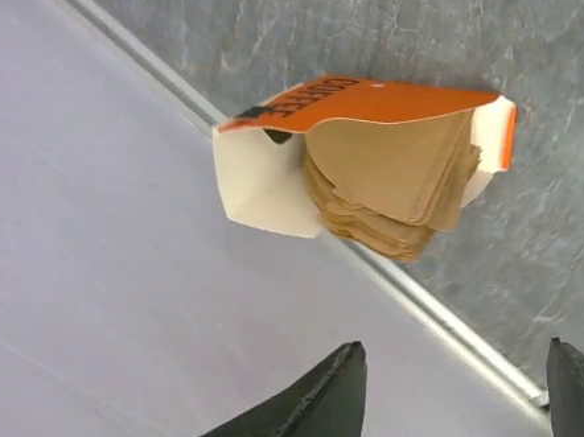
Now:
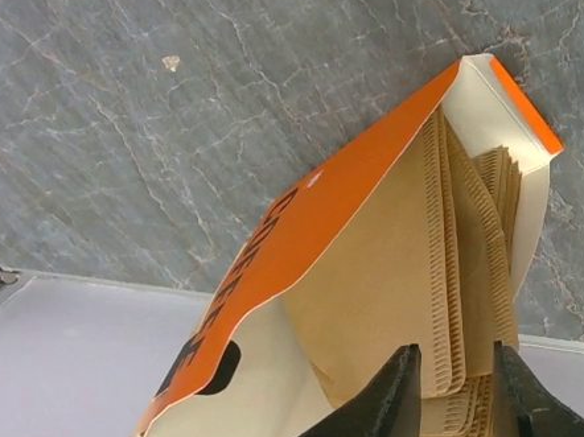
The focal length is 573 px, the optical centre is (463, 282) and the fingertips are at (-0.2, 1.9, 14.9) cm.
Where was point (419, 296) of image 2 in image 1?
[419, 176]
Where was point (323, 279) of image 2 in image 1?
[359, 135]
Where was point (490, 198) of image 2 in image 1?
[467, 164]
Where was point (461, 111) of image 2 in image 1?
[479, 118]
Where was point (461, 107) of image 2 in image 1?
[481, 117]
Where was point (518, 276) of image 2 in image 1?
[455, 207]
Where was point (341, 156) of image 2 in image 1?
[399, 87]
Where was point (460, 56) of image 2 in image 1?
[499, 94]
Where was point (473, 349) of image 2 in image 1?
[435, 215]
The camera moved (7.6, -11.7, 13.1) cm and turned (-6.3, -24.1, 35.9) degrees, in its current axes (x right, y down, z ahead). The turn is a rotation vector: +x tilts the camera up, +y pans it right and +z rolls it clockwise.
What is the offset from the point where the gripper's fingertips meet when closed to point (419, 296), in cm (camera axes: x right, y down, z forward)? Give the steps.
Same point in image 1: (419, 176)
Lens distortion: small
With the camera's turn undone = (419, 176) rotated by (6.3, 24.1, -35.9) degrees = (574, 81)
Disparity in y = 81 − 296 = -215 px
Pixels from centre = 81 − 282 = -201 px
Depth = (focal length × move down − pixels from centre × move ahead) / disparity = (573 × (-11.7) − (-201) × 13.1) / (-215) = (-6704.1 − (-2633.1)) / (-215) = -4071 / (-215) = 18.9 cm
Right of the camera = (x − centre x) × depth / focal length = (419 − 463) × 18.9 / 573 = -1.5 cm
Down from the camera = (y − centre y) × depth / focal length = (296 − 282) × 18.9 / 573 = 0.5 cm
From the fingertips = (right, down, depth) − fingertips = (-1.5, 0.5, 18.9) − (-0.2, 1.9, 14.9) = (-1.3, -1.4, 4.0) cm
Between the fingers? no
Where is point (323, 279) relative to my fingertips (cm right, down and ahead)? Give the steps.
Same point in image 1: (359, 135)
Lens distortion: small
With the camera's turn undone = (359, 135) rotated by (6.3, 24.1, -35.9) degrees = (500, 89)
Disparity in y = 89 − 279 = -190 px
Pixels from centre = 89 − 282 = -193 px
Depth = (focal length × move down − pixels from centre × move ahead) / disparity = (573 × (-11.7) − (-193) × 13.1) / (-190) = (-6704.1 − (-2528.3)) / (-190) = -4175.8 / (-190) = 22.0 cm
Right of the camera = (x − centre x) × depth / focal length = (323 − 463) × 22.0 / 573 = -5.4 cm
Down from the camera = (y − centre y) × depth / focal length = (279 − 282) × 22.0 / 573 = -0.1 cm
From the fingertips = (right, down, depth) − fingertips = (-5.4, -0.1, 22.0) − (-0.2, 1.9, 14.9) = (-5.2, -2.0, 7.1) cm
Between the fingers? no
